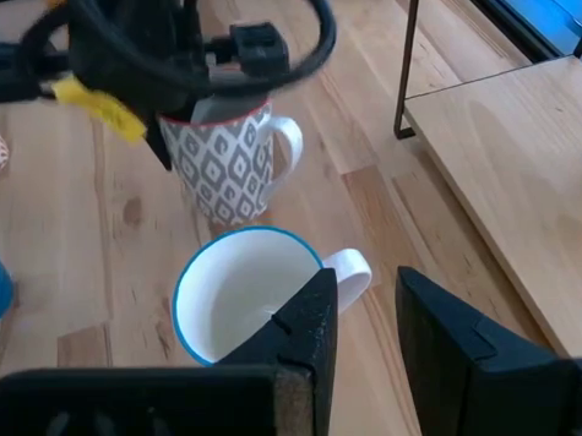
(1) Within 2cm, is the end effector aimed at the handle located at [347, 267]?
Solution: no
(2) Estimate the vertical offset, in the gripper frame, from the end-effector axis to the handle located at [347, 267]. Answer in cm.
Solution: 5.5cm down
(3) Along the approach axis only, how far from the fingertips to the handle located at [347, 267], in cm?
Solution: roughly 11.3cm
